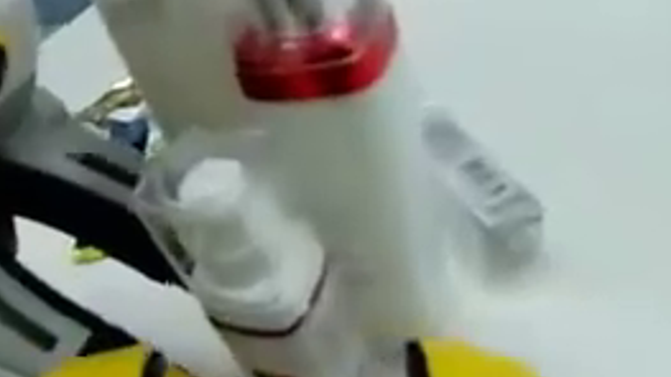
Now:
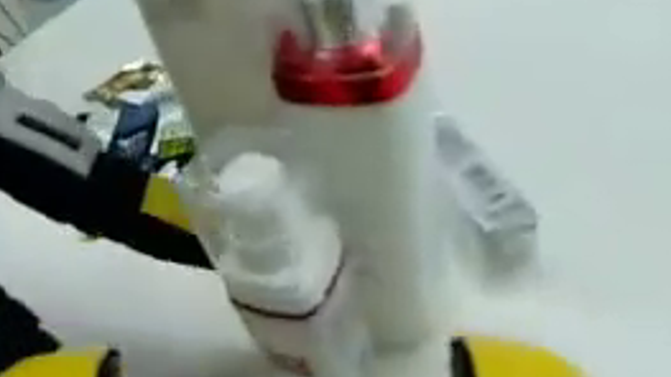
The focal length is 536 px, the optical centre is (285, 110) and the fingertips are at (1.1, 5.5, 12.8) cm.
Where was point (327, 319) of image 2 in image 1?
[315, 332]
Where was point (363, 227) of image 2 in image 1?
[345, 231]
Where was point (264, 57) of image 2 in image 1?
[225, 53]
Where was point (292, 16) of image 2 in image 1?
[249, 5]
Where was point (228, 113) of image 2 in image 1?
[194, 118]
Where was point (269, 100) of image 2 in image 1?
[235, 100]
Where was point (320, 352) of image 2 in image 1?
[310, 368]
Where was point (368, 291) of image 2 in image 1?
[360, 299]
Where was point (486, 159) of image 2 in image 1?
[484, 151]
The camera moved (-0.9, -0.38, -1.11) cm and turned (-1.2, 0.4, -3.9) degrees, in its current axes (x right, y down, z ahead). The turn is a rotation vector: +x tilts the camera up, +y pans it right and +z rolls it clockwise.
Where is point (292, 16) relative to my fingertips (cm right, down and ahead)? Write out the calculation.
Match in image 1: (249, 5)
Lens distortion: small
With the camera's turn undone = (249, 5) rotated by (1.2, -0.4, 3.9) degrees = (253, -9)
Shift in x = 253 − 292 = -39 px
Pixels from centre = 253 − 285 = -32 px
Depth = (focal length × move right − pixels from centre × move ahead) ÷ shift = (536 × (-0.9) − (-32) × (-1.11)) ÷ (-39) = (-482.4 − 35.52) ÷ (-39) = -517.92 ÷ (-39) = 13.3 cm
Right of the camera = (x − centre x) × depth ÷ focal length = (292 − 285) × 13.3 ÷ 536 = 0.2 cm
Down from the camera = (y − centre y) × depth ÷ focal length = (16 − 110) × 13.3 ÷ 536 = -2.3 cm
Offset = (right, down, depth) − fingertips = (0.2, -2.3, 13.3) − (1.1, 5.5, 12.8) = (-0.9, -7.8, 0.5) cm
Is that point where the fingertips would close? no
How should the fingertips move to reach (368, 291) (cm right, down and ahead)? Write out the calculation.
Match in image 1: (360, 299)
Lens distortion: small
With the camera's turn undone = (360, 299) rotated by (1.2, -0.4, 3.9) degrees = (343, 291)
Shift in x = 343 − 368 = -25 px
Pixels from centre = 343 − 285 = 58 px
Depth = (focal length × move right − pixels from centre × move ahead) ÷ shift = (536 × (-0.9) − 58 × (-1.11)) ÷ (-25) = (-482.4 − (-64.38)) ÷ (-25) = -418.02 ÷ (-25) = 16.7 cm
Right of the camera ≈ 2.7 cm
Down from the camera ≈ 6.0 cm
Offset = (right, down, depth) − fingertips = (2.7, 6.0, 16.7) − (1.1, 5.5, 12.8) = (1.6, 0.5, 3.9) cm
Is that point where the fingertips would close? no
